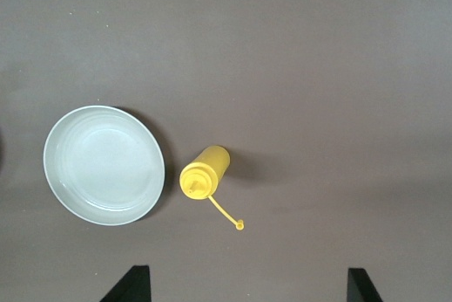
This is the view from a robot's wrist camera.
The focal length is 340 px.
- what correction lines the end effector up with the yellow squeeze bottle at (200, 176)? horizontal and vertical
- Left by 7.4 cm; up by 0.3 cm.
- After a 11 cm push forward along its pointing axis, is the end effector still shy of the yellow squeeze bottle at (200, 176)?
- Yep.
